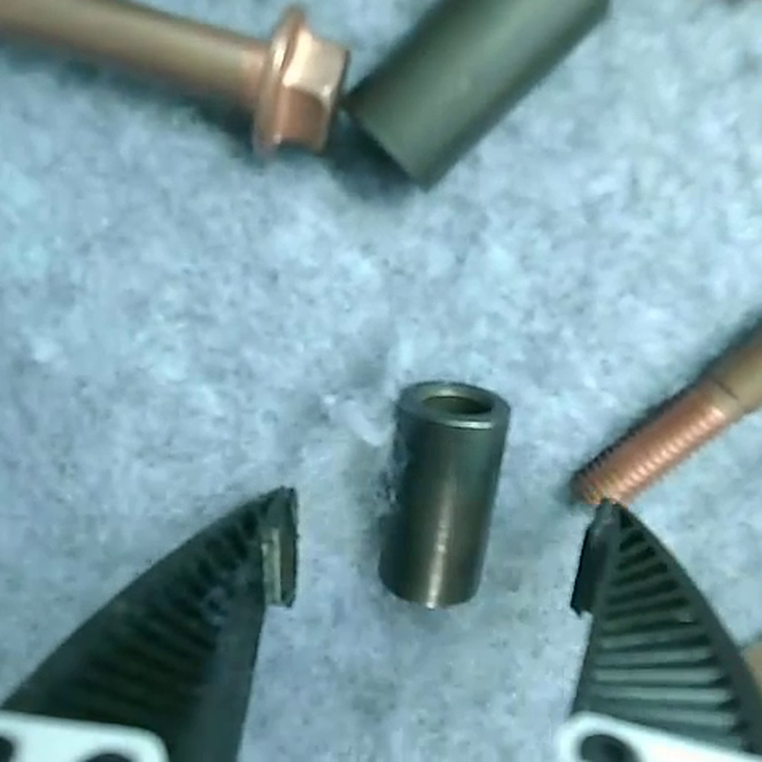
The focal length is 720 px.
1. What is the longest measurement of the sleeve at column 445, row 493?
3.7 cm
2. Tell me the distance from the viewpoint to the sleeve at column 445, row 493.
11.2 cm
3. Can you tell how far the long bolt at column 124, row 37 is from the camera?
9.7 cm
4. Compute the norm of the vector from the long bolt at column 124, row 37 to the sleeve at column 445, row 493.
7.9 cm
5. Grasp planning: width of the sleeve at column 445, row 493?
1.7 cm
